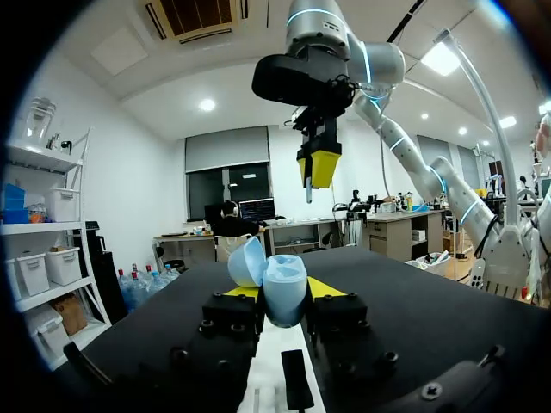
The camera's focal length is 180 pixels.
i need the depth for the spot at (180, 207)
2.83 m
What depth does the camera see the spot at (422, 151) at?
3.05 m
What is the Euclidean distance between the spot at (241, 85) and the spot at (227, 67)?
0.37 m
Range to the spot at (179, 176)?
2.86 m
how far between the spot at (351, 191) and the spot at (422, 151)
2.19 m
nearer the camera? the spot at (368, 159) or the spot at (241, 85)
the spot at (241, 85)
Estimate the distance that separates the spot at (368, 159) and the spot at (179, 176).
3.40 m
